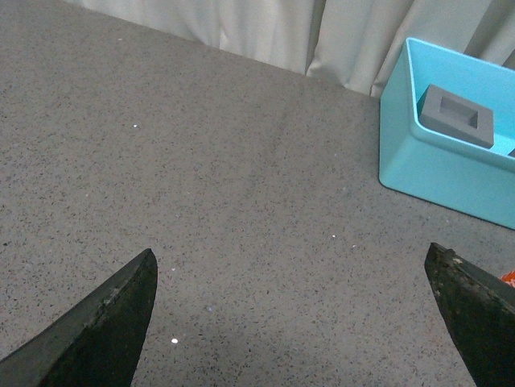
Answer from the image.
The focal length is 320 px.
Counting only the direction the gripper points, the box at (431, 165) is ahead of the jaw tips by 0.26 m.
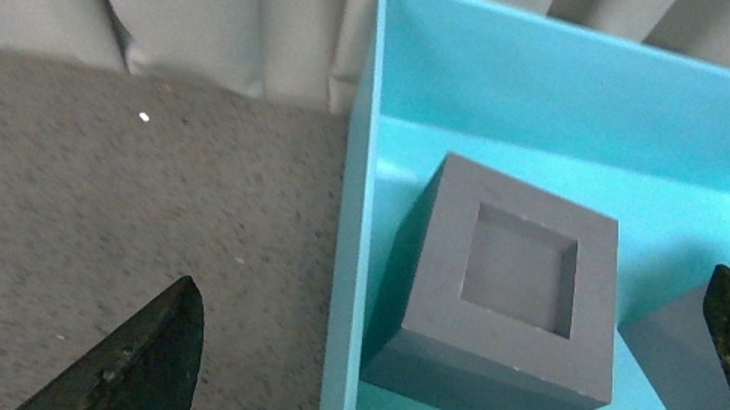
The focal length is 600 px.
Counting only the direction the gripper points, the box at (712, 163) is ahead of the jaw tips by 0.29 m.
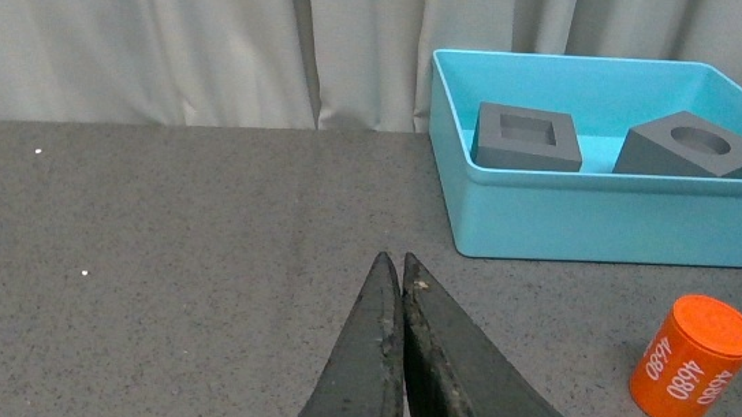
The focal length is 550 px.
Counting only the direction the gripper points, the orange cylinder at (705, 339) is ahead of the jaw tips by 0.15 m.
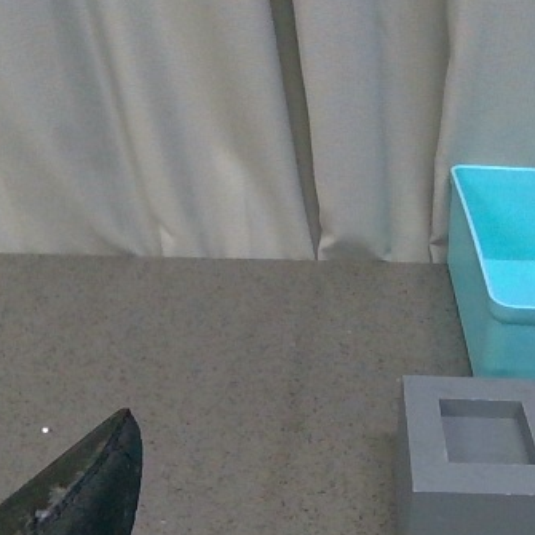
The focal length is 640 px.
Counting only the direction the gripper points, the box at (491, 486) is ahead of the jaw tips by 0.16 m.
